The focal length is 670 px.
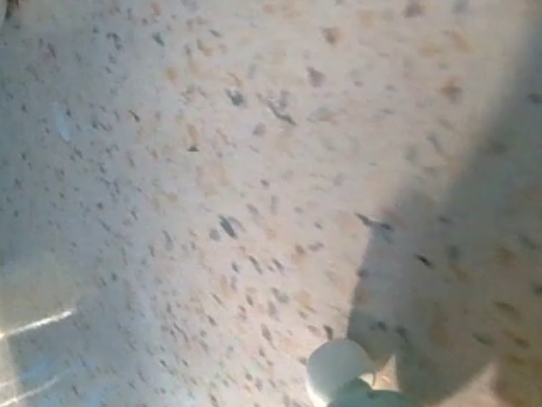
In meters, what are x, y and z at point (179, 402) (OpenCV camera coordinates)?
(-0.023, 0.051, 0.175)

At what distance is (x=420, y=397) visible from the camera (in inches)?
3.81

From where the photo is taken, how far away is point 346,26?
8.6cm

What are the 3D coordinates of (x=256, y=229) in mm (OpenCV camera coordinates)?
(-2, 4, 119)

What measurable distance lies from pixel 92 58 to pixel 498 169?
0.10 metres

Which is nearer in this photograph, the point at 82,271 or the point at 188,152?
the point at 188,152

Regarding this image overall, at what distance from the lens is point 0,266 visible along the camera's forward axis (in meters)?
0.28

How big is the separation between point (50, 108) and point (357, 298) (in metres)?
0.11

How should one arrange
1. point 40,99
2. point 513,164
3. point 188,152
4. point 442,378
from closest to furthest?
point 513,164 → point 442,378 → point 188,152 → point 40,99

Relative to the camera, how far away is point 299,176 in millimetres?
104

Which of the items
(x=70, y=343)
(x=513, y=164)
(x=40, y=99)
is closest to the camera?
(x=513, y=164)

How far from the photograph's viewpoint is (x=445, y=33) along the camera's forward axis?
0.07 metres

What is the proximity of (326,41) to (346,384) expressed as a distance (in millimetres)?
50

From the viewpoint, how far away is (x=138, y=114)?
14.2 centimetres

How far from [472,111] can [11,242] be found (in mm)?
220

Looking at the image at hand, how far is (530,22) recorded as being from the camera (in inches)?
2.54

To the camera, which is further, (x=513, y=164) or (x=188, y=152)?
(x=188, y=152)

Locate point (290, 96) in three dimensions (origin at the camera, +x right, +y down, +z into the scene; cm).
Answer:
(0.3, -1.6, 10.0)

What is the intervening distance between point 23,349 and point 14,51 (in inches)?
6.17

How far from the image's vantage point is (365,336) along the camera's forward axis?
4.06 inches

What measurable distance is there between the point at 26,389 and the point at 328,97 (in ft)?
0.91

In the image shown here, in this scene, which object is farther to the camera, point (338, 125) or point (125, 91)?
point (125, 91)

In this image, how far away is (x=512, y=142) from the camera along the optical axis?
71 millimetres
